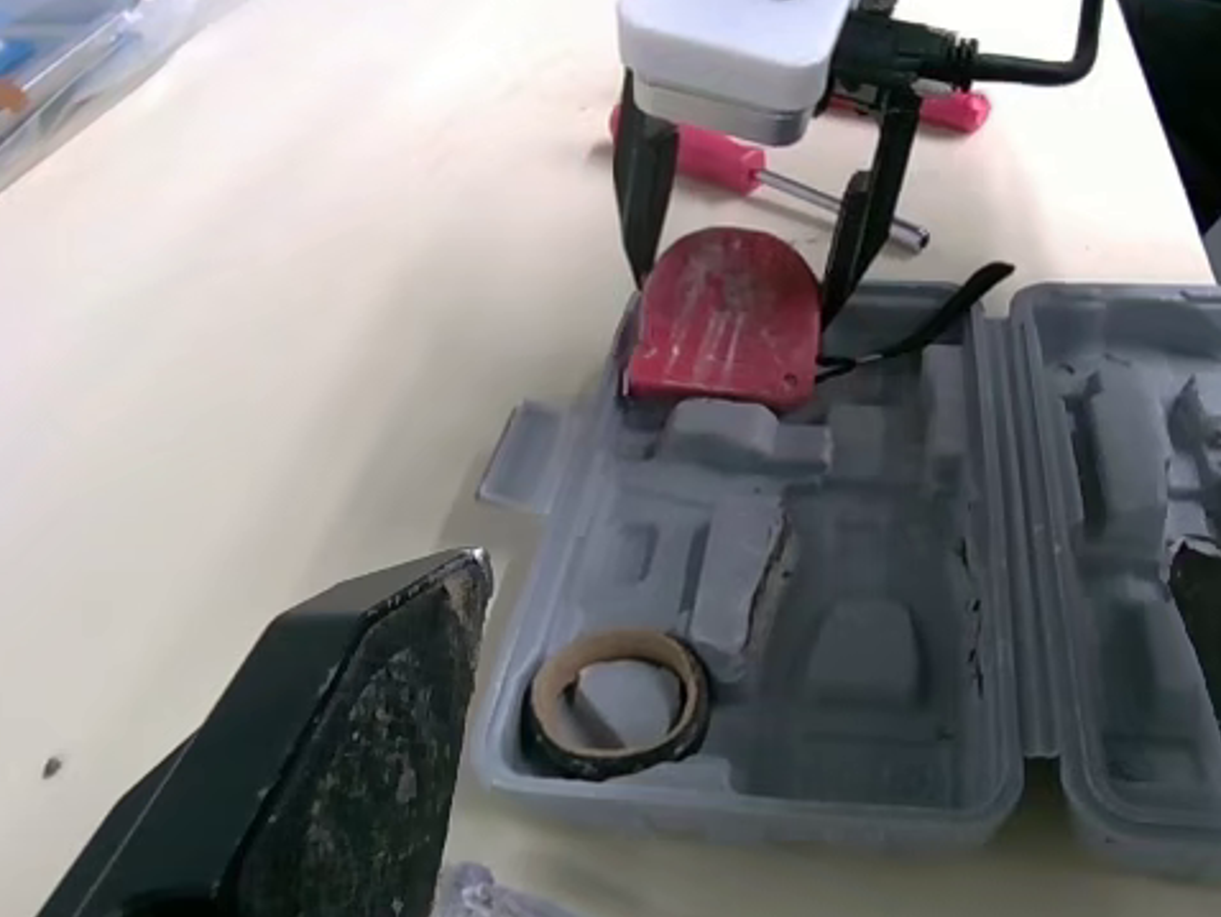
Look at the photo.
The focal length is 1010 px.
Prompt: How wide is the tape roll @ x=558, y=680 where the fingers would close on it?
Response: Around 4.1 centimeters, I'd say.

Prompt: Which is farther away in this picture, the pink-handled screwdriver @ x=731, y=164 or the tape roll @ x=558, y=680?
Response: I'd go with the pink-handled screwdriver.

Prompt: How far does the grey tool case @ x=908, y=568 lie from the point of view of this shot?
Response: Around 25.4 centimeters.

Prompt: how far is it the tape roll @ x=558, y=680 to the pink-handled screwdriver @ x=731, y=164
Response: Roughly 26.6 centimeters in a straight line.

